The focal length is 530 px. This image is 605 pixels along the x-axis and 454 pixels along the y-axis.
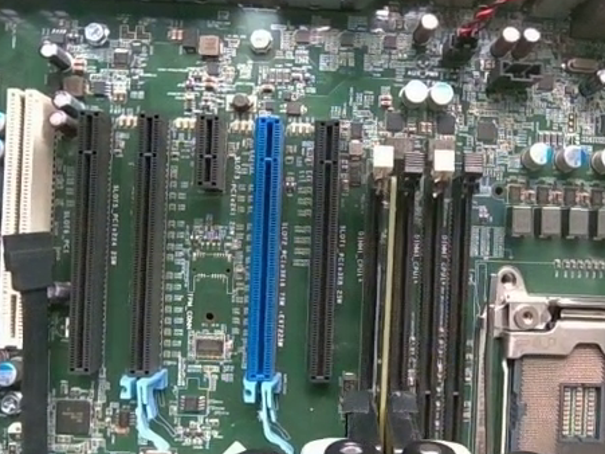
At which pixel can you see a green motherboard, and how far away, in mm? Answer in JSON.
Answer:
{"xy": [223, 61], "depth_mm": 196}

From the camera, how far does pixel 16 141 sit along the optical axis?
183 mm

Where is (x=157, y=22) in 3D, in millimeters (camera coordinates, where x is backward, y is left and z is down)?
(-197, 52, -74)

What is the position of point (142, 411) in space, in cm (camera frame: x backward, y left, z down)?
(-17.9, 5.3, 6.2)

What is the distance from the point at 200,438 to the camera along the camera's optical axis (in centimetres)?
19.2

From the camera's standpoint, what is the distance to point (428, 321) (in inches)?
7.37

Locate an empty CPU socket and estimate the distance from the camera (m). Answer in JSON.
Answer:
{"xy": [584, 403], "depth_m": 0.185}

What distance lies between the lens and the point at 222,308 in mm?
193

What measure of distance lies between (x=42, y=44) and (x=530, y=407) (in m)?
0.213

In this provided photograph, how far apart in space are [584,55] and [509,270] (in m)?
0.086

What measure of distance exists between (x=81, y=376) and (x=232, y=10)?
0.471ft

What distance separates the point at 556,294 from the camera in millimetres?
188

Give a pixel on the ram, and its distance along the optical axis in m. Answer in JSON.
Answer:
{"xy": [387, 302], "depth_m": 0.179}

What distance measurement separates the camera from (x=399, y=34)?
194 millimetres

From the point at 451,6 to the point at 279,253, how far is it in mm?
110

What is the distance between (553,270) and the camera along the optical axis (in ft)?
0.619

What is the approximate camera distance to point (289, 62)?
195 millimetres
